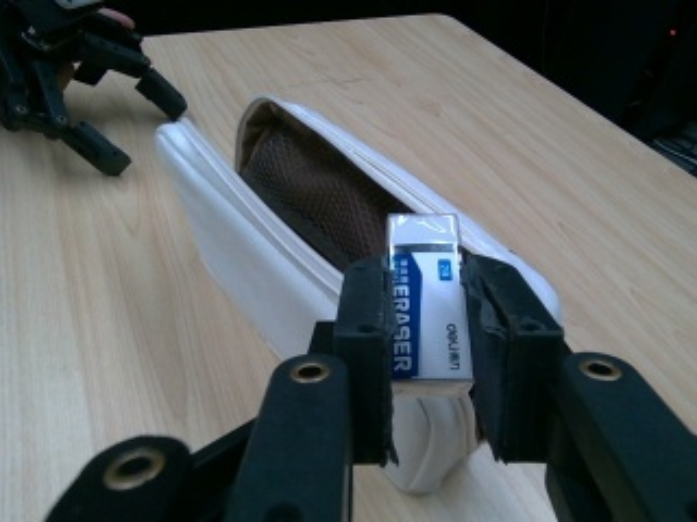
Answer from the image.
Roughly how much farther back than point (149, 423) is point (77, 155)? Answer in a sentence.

It's 14.2 cm farther away.

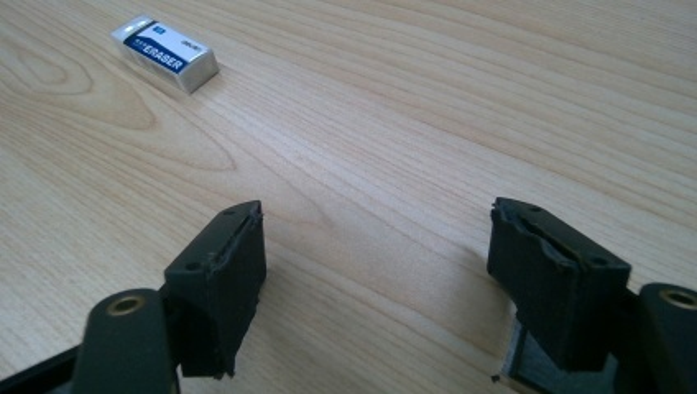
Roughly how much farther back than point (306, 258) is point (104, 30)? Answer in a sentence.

It's 5.5 cm farther away.

